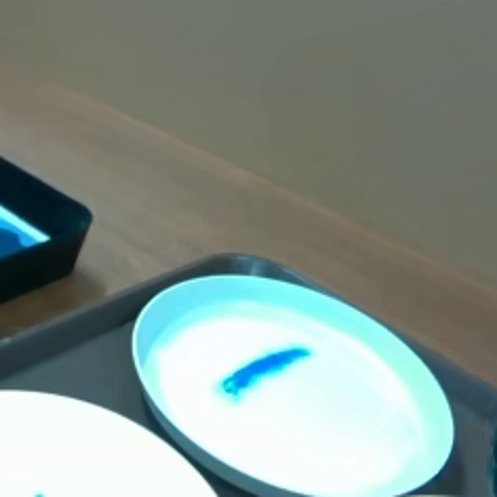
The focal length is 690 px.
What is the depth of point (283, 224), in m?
0.620
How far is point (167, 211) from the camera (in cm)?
59.6
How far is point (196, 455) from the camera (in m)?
0.336
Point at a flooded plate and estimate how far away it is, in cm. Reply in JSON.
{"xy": [297, 399], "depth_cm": 39.5}
